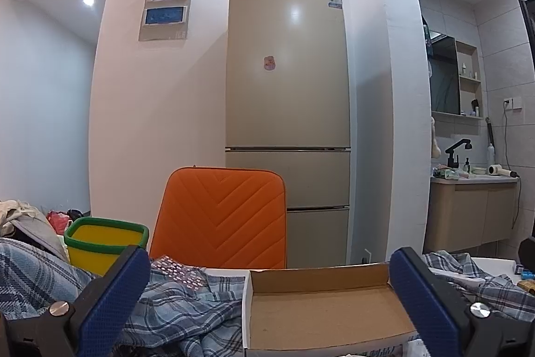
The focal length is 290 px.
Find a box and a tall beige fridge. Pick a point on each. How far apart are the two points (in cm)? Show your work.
Box: pixel (308, 317), depth ≈ 34.4 cm
Tall beige fridge: pixel (287, 61), depth ≈ 113.3 cm
Gap in the image plane ≈ 63.8 cm
Depth gap = 113.3 - 34.4 = 78.9 cm
Total distance = √(gap in the image plane² + depth gap²) = √(63.8² + 78.9²) = 101.5 cm
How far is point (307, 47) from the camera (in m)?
1.138
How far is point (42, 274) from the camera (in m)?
0.141
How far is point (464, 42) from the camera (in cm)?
171.0
